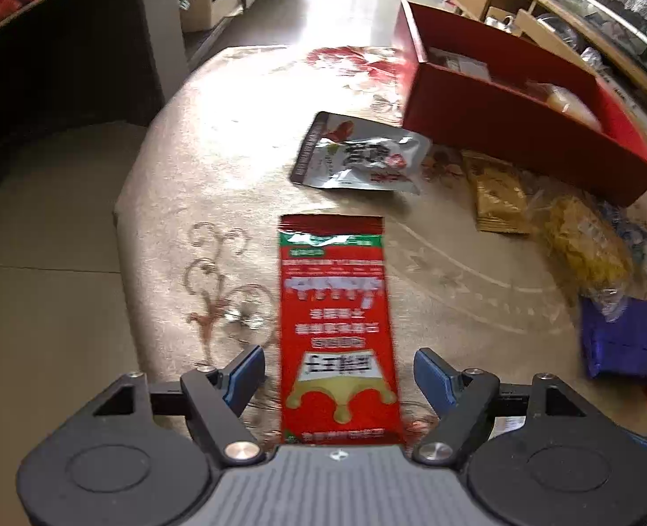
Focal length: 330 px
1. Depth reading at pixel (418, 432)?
14.1 cm
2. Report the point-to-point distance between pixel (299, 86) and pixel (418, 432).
27.3 cm
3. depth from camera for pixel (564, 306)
18.1 cm
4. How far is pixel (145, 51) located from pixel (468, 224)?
47.3 cm
